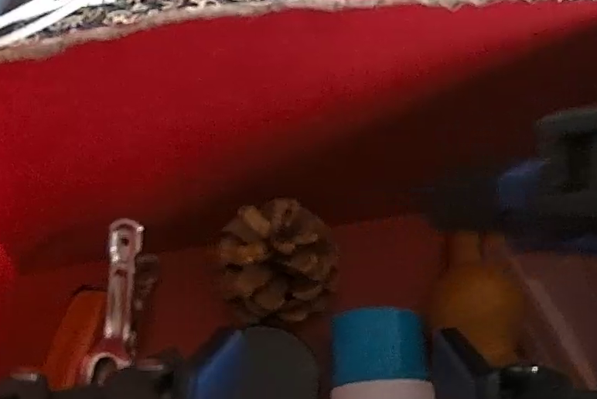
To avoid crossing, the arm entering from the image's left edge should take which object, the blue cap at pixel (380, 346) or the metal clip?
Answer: the metal clip
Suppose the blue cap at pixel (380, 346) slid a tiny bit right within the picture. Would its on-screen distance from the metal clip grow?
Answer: yes
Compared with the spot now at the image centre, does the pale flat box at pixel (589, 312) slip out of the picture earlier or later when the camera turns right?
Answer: later
